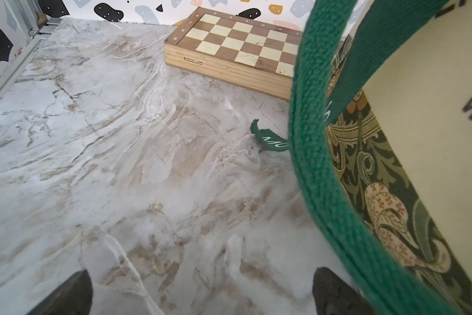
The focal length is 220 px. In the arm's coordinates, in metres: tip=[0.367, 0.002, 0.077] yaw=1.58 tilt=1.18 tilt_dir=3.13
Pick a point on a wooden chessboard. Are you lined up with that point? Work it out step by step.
Wooden chessboard: at (237, 47)
Going straight down, the gripper lands at: (198, 308)
Gap right in the picture ≈ 0.044 m
Gap up in the picture ≈ 0.256 m
Picture right, in the arm's axes = (cos(yaw), sin(yaw)) = (cos(1.58), sin(1.58)) = (-0.009, 1.000)
Picture up, in the arm's axes = (-sin(yaw), cos(yaw)) = (-1.000, -0.009)
Move = gap right × picture right + gap up × picture up = 0.044 × (-0.009, 1.000) + 0.256 × (-1.000, -0.009) = (-0.256, 0.042) m
Target = tip + move = (0.367, 0.002) + (-0.256, 0.042) = (0.111, 0.044) m
Length of the move = √((-0.256)² + 0.042²) = 0.259 m
Lined up (within 0.02 m)? 0.259 ≥ 0.02, so no
